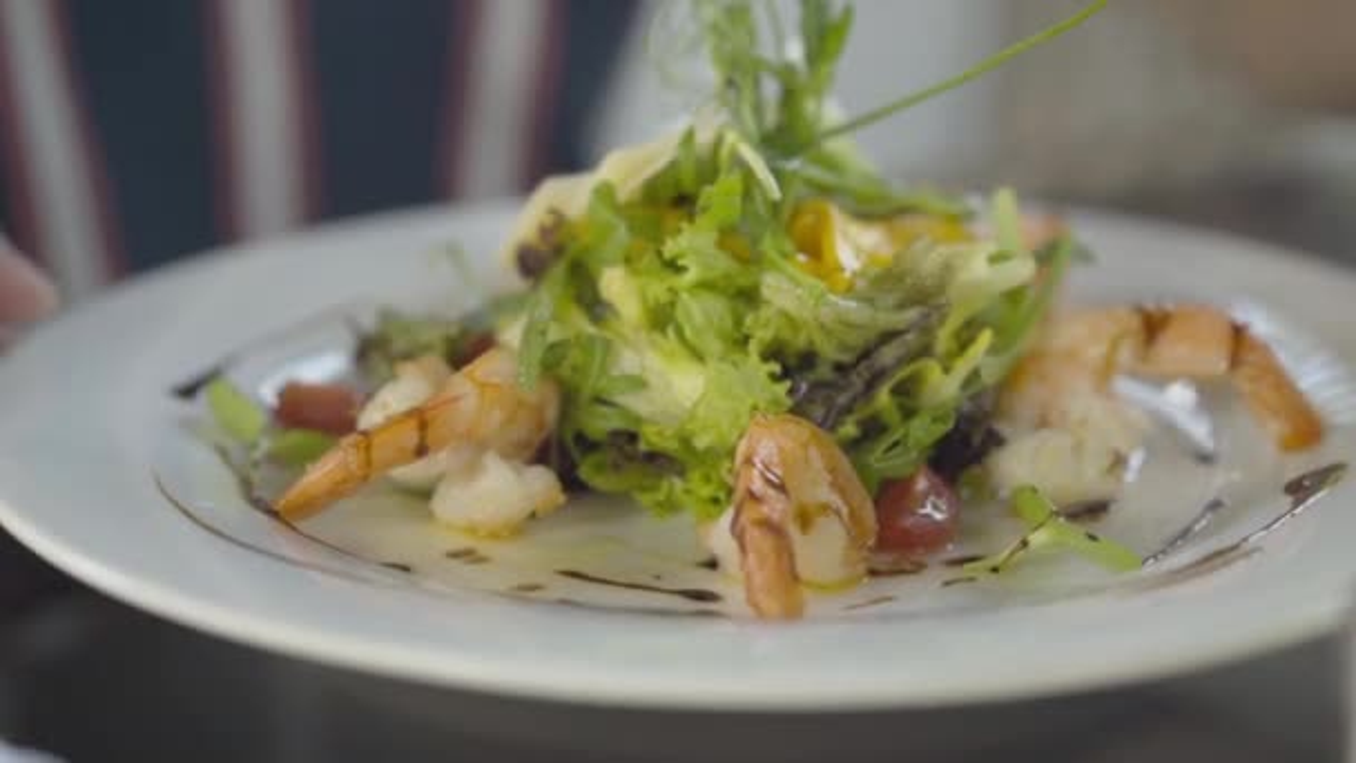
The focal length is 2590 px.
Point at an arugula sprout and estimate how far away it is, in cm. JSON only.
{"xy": [1051, 538], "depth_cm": 46.1}
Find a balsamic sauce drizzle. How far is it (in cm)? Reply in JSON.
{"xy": [643, 587], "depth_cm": 46.5}
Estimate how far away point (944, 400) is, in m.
0.508
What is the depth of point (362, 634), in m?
0.407
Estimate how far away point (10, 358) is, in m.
0.556
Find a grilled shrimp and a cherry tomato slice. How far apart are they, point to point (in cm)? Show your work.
Grilled shrimp: at (1100, 422), depth: about 52.0 cm
Cherry tomato slice: at (917, 514), depth: about 48.5 cm
Difference across the image: about 4.3 cm
Depth difference = 52.0 - 48.5 = 3.5 cm
Total distance = sqrt(difference across the image^2 + depth difference^2) = sqrt(4.3^2 + 3.5^2) = 5.5 cm
